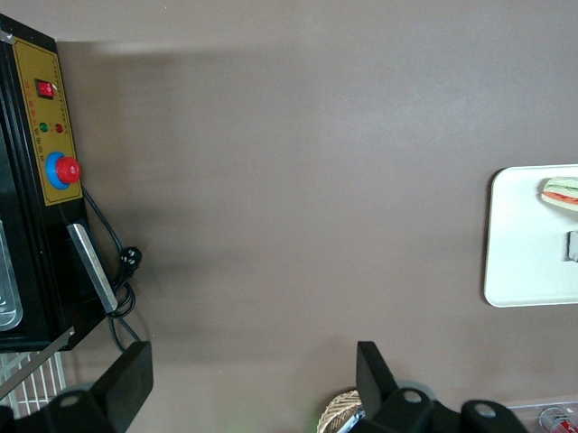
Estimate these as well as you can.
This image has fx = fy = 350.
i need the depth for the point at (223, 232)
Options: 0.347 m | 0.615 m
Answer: 0.615 m
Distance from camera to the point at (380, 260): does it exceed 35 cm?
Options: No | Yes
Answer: Yes
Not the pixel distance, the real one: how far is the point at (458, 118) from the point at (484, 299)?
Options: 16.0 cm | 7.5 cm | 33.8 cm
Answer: 33.8 cm
